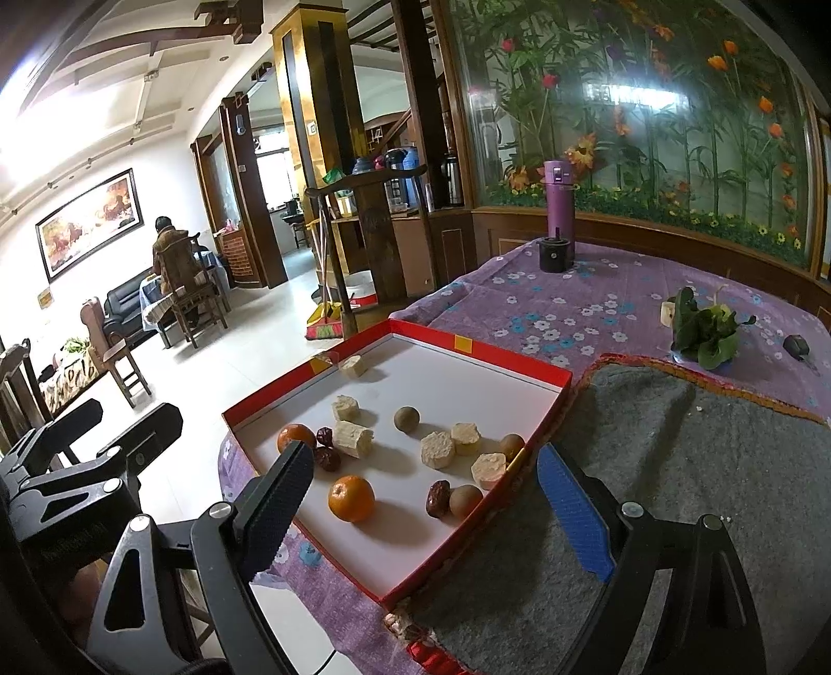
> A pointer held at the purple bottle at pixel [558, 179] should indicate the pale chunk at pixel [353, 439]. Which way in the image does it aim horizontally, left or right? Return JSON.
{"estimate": "left"}
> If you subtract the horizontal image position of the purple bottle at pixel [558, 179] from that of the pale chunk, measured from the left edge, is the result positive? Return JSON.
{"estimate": "no"}
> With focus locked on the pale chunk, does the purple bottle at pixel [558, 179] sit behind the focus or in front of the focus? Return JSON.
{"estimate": "behind the focus"}
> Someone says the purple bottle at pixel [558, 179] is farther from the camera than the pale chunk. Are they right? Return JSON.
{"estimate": "yes"}
